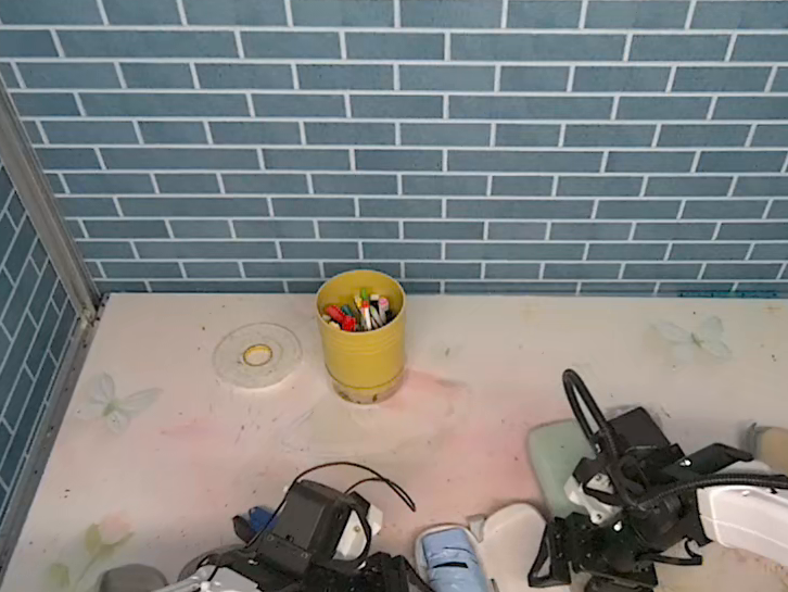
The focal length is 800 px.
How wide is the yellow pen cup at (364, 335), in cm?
10.6
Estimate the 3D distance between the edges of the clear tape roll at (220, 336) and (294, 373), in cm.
12.8
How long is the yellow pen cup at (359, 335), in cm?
18.2
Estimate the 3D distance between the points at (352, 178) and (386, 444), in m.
0.369
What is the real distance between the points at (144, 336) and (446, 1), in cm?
65.7
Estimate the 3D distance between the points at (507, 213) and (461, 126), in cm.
15.7
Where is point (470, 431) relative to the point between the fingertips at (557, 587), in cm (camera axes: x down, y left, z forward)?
-15.8, 8.9, 19.1
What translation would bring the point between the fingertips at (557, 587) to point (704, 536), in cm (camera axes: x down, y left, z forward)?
-10.4, -8.9, -22.7
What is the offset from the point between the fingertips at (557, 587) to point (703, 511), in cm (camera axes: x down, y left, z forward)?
-12.7, -8.4, -23.8
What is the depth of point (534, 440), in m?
1.031
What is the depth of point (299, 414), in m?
1.099
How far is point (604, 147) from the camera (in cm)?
106.6
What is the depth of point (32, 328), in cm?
112.7
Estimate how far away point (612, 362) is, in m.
1.168
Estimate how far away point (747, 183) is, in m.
1.111
